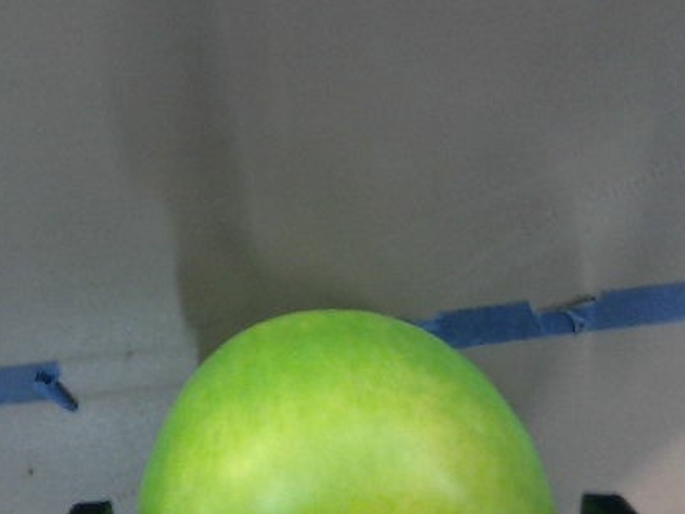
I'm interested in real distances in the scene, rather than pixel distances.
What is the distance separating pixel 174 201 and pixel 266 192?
2.0 centimetres

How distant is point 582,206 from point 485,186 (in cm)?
2.2

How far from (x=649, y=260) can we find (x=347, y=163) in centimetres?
7.2

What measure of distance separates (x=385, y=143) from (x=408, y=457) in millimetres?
67

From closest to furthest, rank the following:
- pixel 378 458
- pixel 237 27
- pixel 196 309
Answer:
pixel 378 458, pixel 237 27, pixel 196 309

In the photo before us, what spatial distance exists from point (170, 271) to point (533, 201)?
8.1cm

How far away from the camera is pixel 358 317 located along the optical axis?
161 mm

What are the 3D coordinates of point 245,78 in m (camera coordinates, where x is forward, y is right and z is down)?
(0.155, -0.020, -0.037)

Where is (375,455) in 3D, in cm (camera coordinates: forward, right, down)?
(12.7, 0.5, 3.3)

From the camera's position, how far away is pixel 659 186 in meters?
0.170

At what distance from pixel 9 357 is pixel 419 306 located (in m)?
0.096

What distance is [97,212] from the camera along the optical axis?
163 mm

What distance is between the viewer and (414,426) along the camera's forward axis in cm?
13.1

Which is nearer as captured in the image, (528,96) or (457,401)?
(457,401)

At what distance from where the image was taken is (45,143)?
15.7 centimetres

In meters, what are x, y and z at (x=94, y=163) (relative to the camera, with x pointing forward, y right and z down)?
(0.159, -0.053, -0.020)

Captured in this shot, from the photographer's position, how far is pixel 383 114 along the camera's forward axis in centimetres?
16.0

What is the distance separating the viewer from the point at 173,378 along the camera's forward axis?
179 mm

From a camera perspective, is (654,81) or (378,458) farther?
(654,81)

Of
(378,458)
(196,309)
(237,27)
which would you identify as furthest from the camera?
(196,309)

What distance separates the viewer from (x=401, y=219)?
0.553ft

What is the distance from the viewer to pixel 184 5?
149mm

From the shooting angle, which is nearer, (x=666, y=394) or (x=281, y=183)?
(x=281, y=183)
